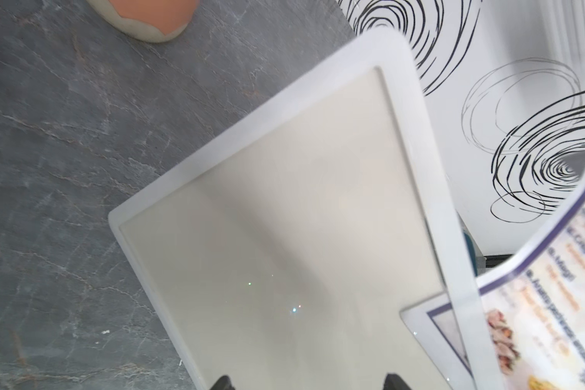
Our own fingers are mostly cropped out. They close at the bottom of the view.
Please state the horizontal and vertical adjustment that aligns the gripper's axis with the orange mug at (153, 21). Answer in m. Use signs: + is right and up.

(-0.122, 0.136)

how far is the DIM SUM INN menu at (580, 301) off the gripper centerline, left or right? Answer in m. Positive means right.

0.127

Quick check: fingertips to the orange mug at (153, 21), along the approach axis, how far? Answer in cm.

18.9

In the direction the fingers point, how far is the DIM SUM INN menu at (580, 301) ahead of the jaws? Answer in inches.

1.2

